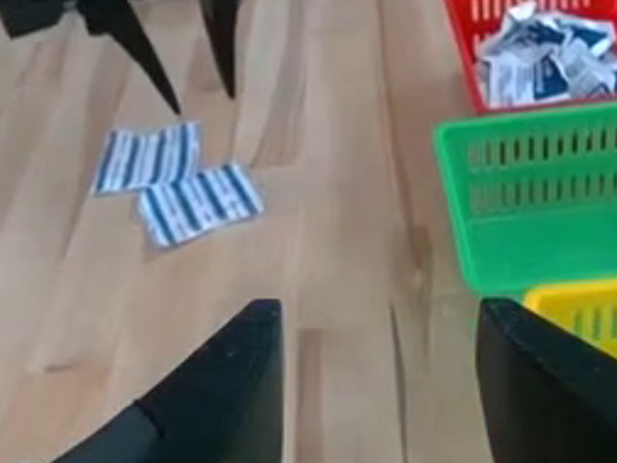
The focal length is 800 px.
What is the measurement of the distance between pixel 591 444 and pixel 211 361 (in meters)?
0.04

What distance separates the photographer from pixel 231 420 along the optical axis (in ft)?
0.23

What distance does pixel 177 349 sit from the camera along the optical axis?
0.38 meters

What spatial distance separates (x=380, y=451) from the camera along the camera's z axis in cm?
32.2

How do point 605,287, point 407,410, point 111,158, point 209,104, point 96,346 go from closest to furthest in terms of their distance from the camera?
point 605,287, point 407,410, point 96,346, point 111,158, point 209,104

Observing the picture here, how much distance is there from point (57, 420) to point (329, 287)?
139 millimetres

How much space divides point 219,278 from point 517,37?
219 millimetres

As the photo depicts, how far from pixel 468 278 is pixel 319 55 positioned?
30.3cm

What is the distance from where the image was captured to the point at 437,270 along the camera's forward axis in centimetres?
39.2

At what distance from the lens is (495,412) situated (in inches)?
3.82

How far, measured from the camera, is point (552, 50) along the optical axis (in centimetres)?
41.2

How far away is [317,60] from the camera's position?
561 mm

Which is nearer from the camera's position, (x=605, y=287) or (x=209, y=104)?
(x=605, y=287)

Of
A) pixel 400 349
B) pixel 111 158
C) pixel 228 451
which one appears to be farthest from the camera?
pixel 111 158

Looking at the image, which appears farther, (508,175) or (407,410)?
(508,175)

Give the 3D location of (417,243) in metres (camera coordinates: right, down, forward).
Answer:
(0.056, 0.006, 0.407)

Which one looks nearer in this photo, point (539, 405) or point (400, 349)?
point (539, 405)

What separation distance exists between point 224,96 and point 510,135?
0.744 ft

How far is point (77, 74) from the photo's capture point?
596mm

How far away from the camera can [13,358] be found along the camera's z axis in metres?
0.39

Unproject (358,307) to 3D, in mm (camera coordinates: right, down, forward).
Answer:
(24, 36, 381)

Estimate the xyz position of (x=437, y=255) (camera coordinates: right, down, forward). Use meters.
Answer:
(0.065, 0.012, 0.399)

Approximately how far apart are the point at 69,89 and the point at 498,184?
336 millimetres
